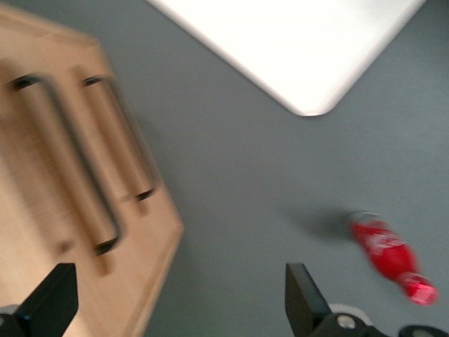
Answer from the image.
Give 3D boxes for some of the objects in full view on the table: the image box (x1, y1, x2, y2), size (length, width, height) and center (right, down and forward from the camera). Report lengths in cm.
1. red coca-cola bottle: [349, 212, 438, 305], [4.5, 4.3, 18.0], [21.8, 11.0, 50.6] cm

